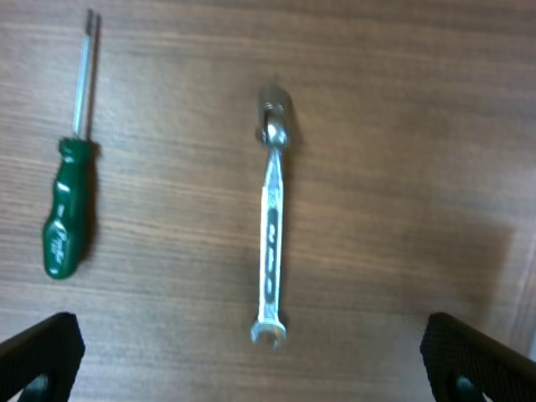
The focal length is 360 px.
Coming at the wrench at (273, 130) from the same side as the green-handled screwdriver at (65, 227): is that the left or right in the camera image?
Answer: Left.
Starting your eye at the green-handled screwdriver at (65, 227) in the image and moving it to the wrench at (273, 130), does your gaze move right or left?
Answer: Right.
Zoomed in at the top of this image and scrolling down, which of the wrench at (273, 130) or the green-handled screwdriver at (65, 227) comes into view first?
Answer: The wrench.
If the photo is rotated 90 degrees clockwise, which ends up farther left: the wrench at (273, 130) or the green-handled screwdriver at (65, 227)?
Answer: The green-handled screwdriver.
